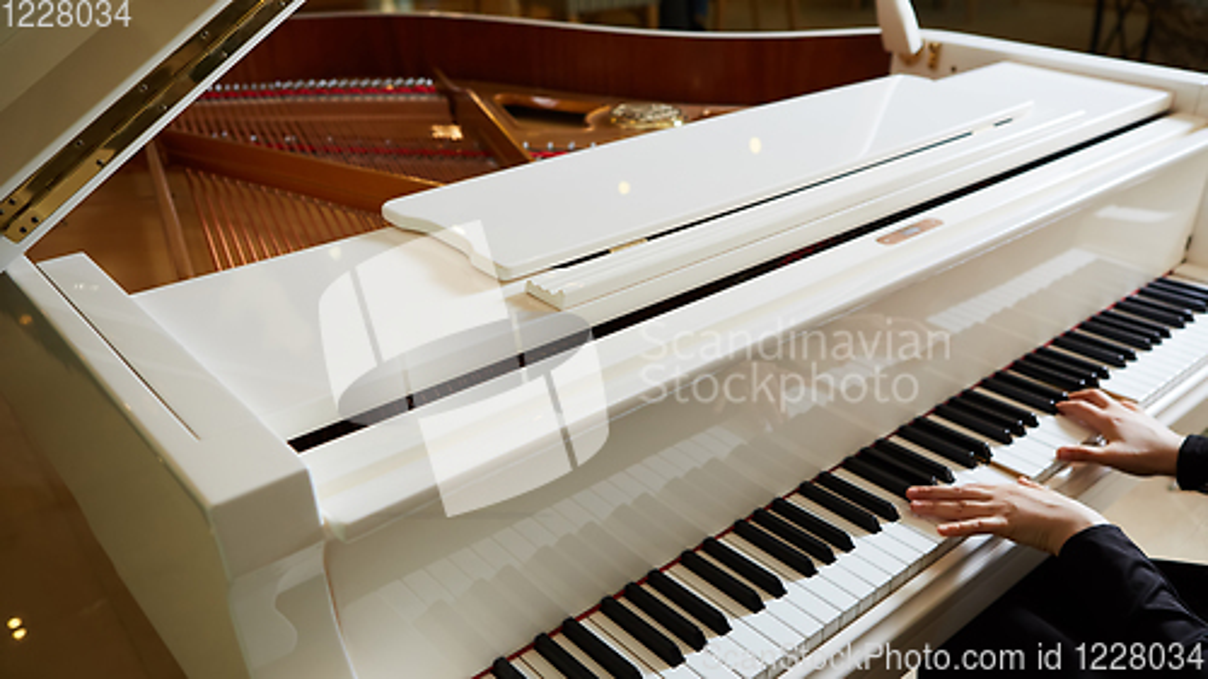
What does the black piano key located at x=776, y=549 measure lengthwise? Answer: around 8.5 centimeters
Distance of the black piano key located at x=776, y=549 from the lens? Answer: around 112.8 centimeters
